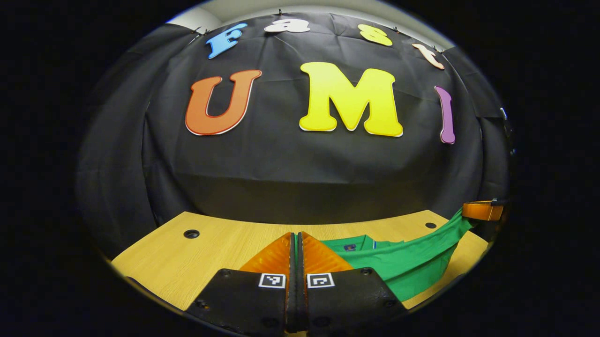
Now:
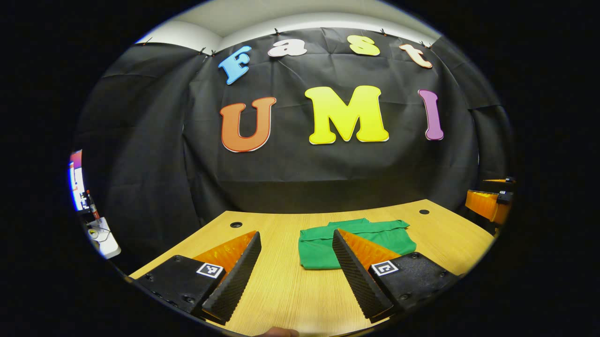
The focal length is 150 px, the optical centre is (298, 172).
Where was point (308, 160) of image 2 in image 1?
[295, 152]
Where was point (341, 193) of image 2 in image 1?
[337, 201]
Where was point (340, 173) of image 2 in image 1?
[338, 174]
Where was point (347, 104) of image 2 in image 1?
[354, 85]
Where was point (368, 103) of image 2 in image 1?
[381, 88]
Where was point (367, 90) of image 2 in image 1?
[380, 74]
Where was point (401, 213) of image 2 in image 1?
[407, 227]
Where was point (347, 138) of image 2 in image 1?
[351, 127]
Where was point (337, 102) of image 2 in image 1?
[342, 81]
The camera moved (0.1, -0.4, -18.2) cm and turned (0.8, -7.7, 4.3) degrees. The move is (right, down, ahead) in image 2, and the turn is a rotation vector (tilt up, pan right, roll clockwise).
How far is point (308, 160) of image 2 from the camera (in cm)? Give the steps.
Match in image 1: (295, 152)
Lens distortion: small
Without the rotation = (295, 152) rotated by (-0.8, 7.7, -4.3) degrees = (314, 154)
Disparity in x = 314 − 308 = 6 px, too small to triangulate
Depth ≈ 59.3 cm
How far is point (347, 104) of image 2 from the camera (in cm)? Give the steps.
Match in image 1: (354, 85)
Lens distortion: too large to triangulate
Depth ≈ 53.9 cm
